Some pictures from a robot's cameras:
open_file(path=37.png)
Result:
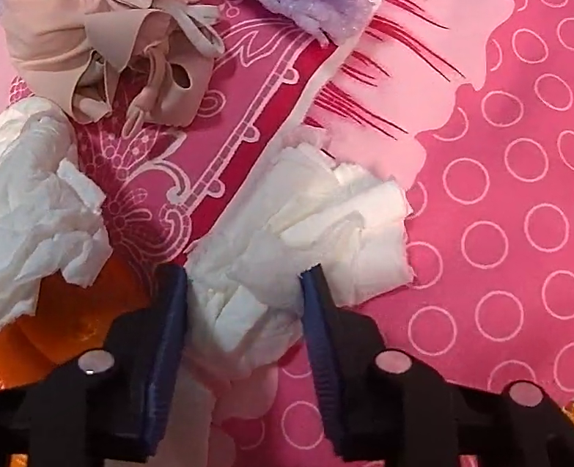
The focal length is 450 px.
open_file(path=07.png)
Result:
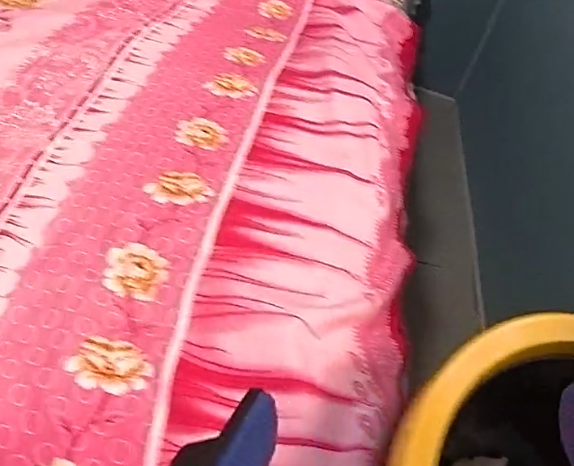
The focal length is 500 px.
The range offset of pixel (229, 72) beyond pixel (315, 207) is thirteen centimetres.
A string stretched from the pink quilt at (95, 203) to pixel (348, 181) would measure twenty-three centimetres.
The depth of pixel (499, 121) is one hundred twenty-two centimetres.
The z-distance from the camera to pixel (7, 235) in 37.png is ten centimetres.
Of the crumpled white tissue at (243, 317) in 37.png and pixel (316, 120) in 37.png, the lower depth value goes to the crumpled white tissue at (243, 317) in 37.png.
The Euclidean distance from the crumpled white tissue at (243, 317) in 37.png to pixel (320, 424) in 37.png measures four centimetres.
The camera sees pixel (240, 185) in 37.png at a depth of fifteen centimetres.
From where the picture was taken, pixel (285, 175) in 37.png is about twelve centimetres away.
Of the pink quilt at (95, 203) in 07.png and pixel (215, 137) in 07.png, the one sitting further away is pixel (215, 137) in 07.png.
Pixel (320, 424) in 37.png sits thirteen centimetres from the camera.
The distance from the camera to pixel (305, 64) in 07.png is sixty centimetres.
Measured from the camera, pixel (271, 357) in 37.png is thirteen centimetres away.
